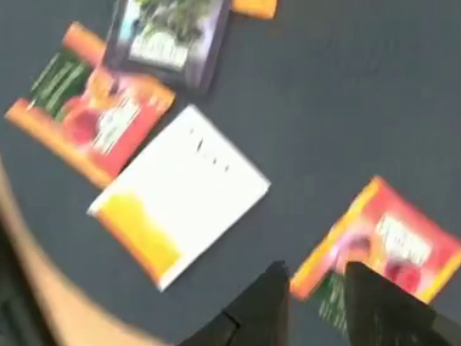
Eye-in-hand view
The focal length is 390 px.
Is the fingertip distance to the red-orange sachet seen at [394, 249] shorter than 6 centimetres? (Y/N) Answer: N.
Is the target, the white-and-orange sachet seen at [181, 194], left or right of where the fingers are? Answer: Left.
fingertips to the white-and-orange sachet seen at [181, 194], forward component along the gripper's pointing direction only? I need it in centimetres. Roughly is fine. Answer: Something like 11 centimetres.
